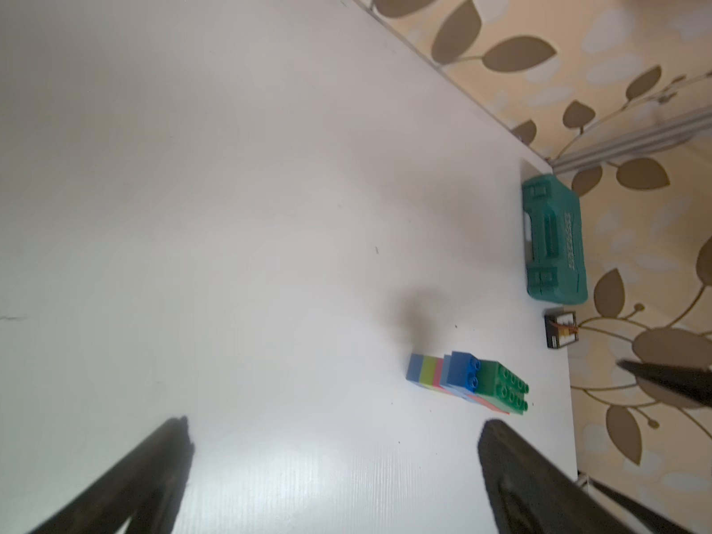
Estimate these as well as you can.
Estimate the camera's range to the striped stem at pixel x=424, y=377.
14.1 in
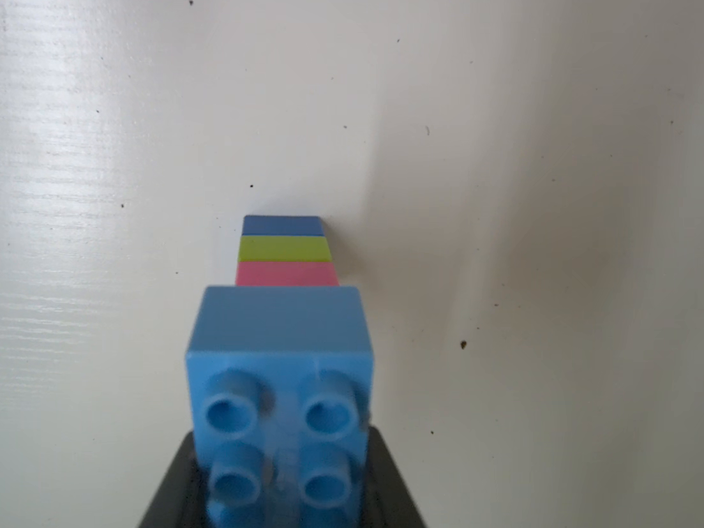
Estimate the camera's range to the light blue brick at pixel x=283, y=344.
2.9 in
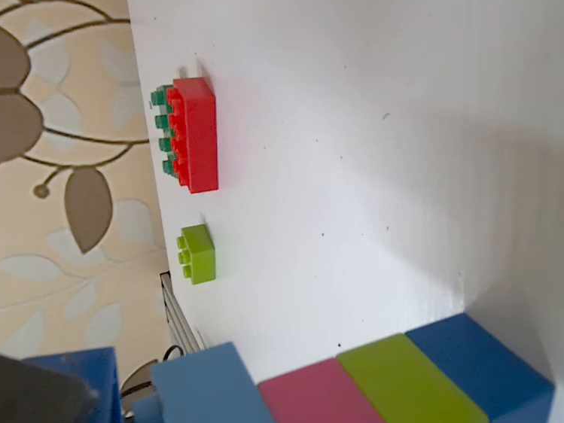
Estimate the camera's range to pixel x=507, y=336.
4.2 in
